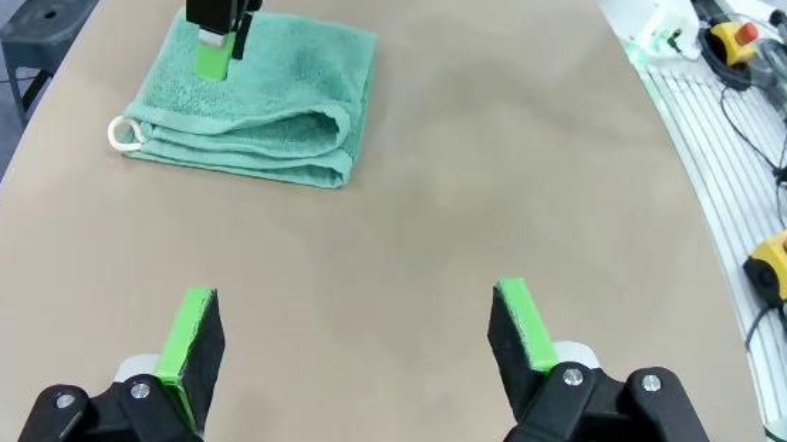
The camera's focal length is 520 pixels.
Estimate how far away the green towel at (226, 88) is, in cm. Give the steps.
Physical size ≈ 18.2 cm
Opposite edges: (147, 76), (366, 110)
Size in pixels = sqrt((366 - 147)^2 + (110 - 76)^2) = 222 px
Distance = focal length * physical size / size in pixels = 520 * 18.2 / 222 = 42.6 cm
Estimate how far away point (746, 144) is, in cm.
69.4
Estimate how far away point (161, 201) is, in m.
0.349
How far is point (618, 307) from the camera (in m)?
0.331
